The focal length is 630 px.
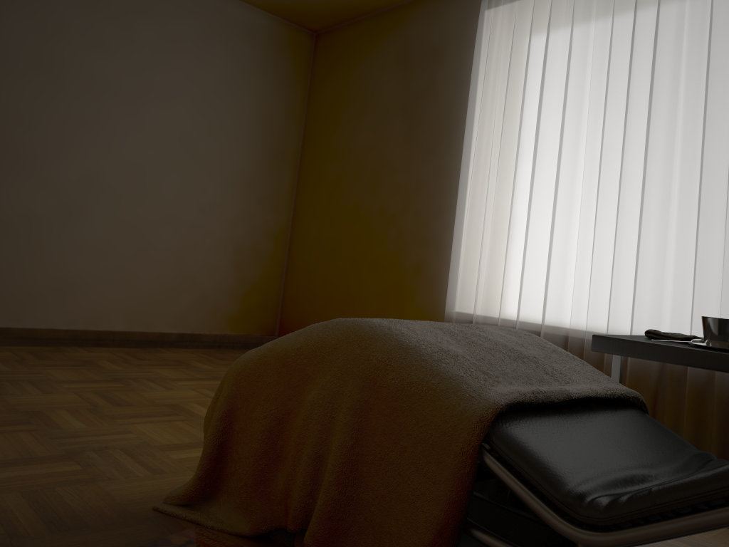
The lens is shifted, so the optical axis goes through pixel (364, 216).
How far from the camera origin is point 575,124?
3027 mm

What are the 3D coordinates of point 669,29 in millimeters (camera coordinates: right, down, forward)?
(1346, -826, 2775)

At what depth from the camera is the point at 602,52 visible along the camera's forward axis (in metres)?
2.99

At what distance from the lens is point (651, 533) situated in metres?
0.80

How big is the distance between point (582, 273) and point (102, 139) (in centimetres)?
290

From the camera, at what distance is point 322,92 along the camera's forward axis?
4.78 meters

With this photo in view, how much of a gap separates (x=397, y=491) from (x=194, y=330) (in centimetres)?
345

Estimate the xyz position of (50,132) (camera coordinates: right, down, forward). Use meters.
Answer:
(-1.84, -0.50, 3.68)

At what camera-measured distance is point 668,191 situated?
2660mm

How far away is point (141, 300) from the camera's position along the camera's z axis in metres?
4.05

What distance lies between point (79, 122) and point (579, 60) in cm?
286

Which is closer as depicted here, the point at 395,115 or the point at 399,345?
the point at 399,345

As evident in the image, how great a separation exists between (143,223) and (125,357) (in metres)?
0.89

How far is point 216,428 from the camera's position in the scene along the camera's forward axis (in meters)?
1.50

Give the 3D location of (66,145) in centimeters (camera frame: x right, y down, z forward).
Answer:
(-177, -42, 374)

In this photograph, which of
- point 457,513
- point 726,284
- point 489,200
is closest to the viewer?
point 457,513

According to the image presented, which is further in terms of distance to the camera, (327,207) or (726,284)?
(327,207)

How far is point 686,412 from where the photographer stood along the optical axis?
2466 mm

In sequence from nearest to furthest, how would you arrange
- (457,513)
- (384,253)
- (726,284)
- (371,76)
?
1. (457,513)
2. (726,284)
3. (384,253)
4. (371,76)

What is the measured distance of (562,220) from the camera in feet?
9.82

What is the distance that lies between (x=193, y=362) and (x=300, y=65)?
241 centimetres

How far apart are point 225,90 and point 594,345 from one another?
3.45 metres

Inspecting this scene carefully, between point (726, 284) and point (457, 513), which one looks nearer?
point (457, 513)
